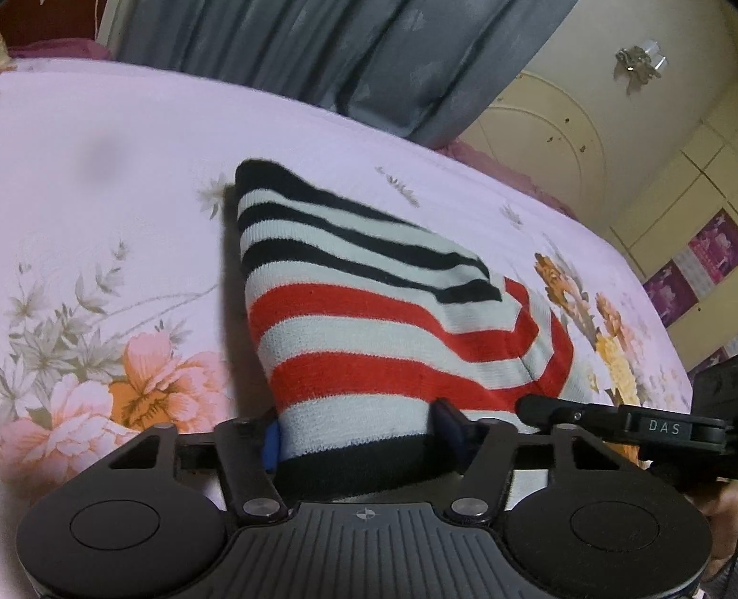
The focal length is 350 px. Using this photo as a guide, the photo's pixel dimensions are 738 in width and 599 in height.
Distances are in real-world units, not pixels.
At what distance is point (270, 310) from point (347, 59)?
1289 mm

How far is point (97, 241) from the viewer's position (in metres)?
0.150

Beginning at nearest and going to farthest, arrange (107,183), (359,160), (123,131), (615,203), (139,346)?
(139,346) < (107,183) < (123,131) < (359,160) < (615,203)

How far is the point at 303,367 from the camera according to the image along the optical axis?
0.420ft

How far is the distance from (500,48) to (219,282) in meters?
1.436

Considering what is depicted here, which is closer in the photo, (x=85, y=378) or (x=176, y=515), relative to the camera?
(x=176, y=515)

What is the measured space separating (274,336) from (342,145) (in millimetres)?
271

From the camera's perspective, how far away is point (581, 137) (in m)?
1.740

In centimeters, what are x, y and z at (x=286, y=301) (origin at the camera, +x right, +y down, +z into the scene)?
(-3.4, 0.1, 14.5)

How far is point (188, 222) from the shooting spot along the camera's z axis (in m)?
0.193

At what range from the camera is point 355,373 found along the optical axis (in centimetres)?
13.2

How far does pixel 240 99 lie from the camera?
0.310m

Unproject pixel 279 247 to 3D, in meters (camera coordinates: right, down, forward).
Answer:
(-0.043, -0.025, 0.167)

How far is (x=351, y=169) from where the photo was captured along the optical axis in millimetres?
321

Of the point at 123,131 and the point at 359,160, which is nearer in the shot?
the point at 123,131

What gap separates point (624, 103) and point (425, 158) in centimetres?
220.4

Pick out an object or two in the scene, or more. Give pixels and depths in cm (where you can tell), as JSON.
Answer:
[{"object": "pink floral bedsheet", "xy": [105, 205], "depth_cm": 16.5}, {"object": "knit garment", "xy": [390, 333]}]

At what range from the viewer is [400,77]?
3.692 ft
